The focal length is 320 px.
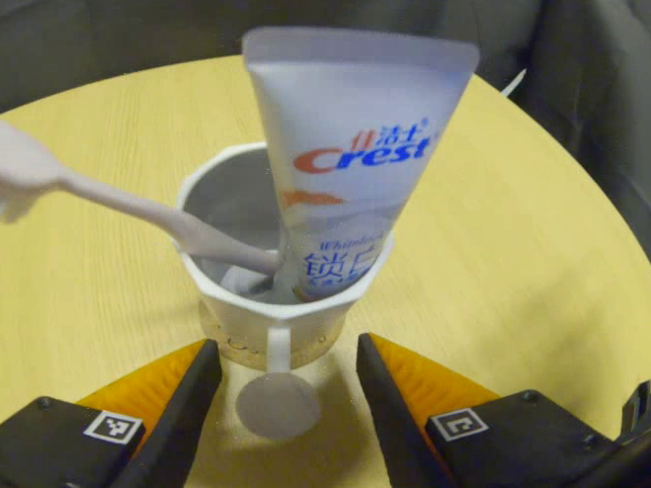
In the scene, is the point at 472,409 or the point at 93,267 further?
the point at 93,267

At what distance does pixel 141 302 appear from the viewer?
7.15 inches

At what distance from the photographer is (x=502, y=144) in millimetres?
322

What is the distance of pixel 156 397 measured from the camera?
0.281 ft

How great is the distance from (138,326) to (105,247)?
0.075 meters

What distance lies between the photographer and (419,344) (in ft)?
0.650

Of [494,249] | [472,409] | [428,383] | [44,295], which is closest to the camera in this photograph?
[472,409]

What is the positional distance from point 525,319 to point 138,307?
294mm

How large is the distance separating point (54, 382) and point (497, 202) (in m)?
0.402

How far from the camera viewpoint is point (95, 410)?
0.062m

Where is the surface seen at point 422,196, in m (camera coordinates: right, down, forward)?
(0.085, -0.045, 0.262)

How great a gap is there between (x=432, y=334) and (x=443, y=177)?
6.33 inches

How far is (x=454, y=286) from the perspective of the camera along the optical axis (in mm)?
223

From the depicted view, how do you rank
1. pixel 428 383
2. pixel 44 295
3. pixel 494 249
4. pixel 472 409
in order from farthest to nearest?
pixel 494 249 → pixel 44 295 → pixel 428 383 → pixel 472 409

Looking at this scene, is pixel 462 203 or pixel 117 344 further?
pixel 462 203

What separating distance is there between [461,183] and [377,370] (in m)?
0.226

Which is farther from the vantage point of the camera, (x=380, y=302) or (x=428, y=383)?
(x=380, y=302)

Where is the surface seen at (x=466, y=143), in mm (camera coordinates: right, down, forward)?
(160, -120, 308)

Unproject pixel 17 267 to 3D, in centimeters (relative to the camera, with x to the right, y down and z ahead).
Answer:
(-24.5, 3.1, 16.4)

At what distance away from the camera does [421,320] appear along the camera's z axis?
20.7 cm

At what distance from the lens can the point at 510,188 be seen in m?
0.285

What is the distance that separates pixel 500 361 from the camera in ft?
0.654

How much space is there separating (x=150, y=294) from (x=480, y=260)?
0.249 metres
